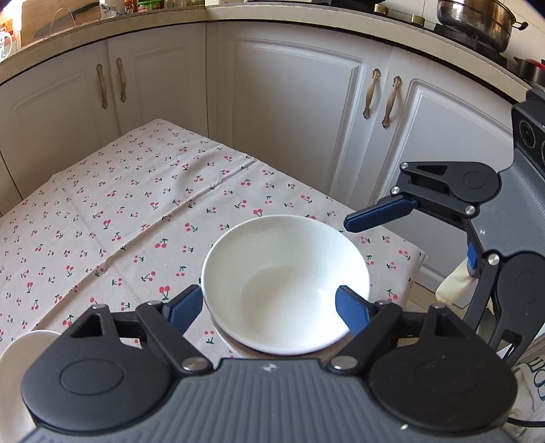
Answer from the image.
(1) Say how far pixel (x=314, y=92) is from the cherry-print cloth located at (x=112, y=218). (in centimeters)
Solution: 61.0 centimeters.
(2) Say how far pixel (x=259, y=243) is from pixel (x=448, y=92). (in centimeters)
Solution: 57.4 centimeters.
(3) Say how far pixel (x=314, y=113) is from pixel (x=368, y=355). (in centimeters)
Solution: 73.7 centimeters.
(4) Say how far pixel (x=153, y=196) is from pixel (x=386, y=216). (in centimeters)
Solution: 30.7 centimeters.
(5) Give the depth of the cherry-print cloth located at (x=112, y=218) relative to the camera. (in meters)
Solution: 0.306 meters.
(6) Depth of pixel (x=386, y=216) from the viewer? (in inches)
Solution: 6.7 inches.
